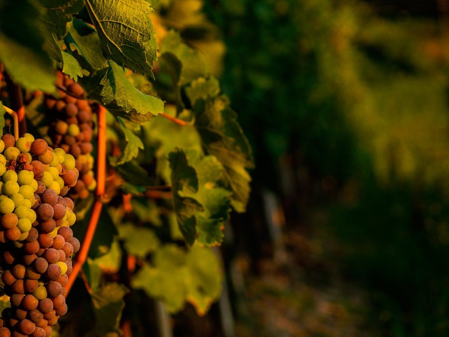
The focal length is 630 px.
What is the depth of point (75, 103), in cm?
52.3
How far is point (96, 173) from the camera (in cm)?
54.1
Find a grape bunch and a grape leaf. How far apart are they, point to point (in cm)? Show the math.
Grape bunch: pixel (73, 133), depth ~ 51.7 cm
Grape leaf: pixel (225, 142), depth ~ 56.1 cm
Difference across the image ~ 12.7 cm
Depth difference = 56.1 - 51.7 = 4.4 cm
Distance = sqrt(difference across the image**2 + depth difference**2) = sqrt(12.7**2 + 4.4**2) = 13.4 cm
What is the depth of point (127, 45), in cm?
42.8
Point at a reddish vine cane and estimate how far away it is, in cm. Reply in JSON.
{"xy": [97, 199], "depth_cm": 53.1}
